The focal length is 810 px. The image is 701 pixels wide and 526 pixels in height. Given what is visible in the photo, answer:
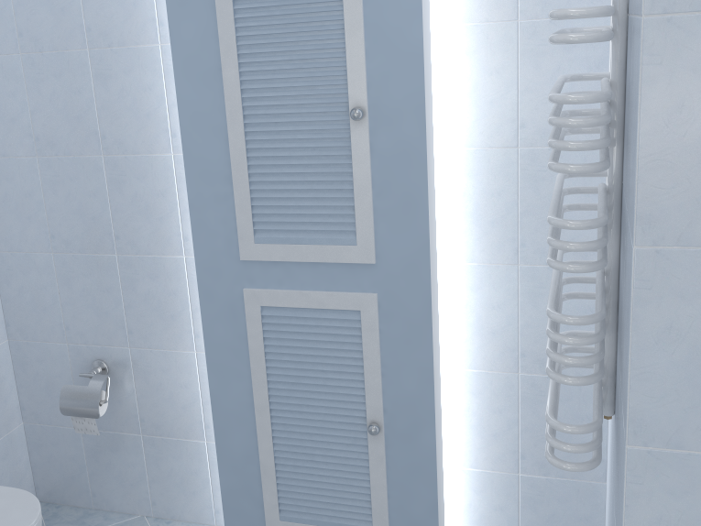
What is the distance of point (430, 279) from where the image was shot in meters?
2.19

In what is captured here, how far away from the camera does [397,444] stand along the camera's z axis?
2.36 metres

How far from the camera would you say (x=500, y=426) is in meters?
2.48

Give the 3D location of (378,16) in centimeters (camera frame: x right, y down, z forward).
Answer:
(7, -62, 203)

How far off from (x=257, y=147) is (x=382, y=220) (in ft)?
1.30

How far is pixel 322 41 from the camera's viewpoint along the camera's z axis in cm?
209

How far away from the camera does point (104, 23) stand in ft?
8.06

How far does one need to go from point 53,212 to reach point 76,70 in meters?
0.49

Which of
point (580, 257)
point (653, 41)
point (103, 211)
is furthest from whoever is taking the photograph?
point (103, 211)

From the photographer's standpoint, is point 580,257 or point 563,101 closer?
point 563,101

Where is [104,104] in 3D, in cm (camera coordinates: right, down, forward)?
(-78, -50, 254)

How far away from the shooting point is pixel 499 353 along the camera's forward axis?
2409 mm

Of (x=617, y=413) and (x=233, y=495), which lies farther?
(x=233, y=495)

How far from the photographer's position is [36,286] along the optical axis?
9.23ft

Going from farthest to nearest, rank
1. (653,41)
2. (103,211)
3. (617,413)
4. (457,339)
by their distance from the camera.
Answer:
(103,211), (457,339), (617,413), (653,41)

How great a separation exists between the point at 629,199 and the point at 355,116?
2.86 feet

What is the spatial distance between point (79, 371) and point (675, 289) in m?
2.21

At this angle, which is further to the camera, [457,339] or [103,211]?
[103,211]

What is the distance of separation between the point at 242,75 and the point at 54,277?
3.61 ft

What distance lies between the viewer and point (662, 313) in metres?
1.25

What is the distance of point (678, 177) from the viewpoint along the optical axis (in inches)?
46.9

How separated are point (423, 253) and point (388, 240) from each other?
10 centimetres

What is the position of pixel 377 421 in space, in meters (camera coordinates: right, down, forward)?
(0.08, 0.46, 2.35)
